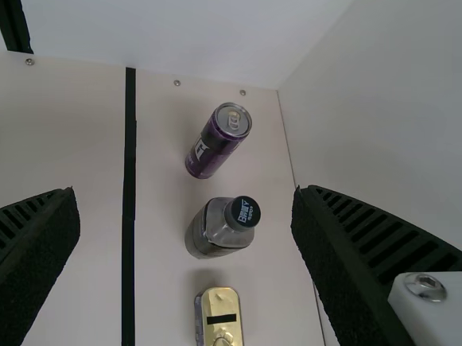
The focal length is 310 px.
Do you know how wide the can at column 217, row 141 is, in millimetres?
53 millimetres
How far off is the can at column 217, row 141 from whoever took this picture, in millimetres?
432 millimetres
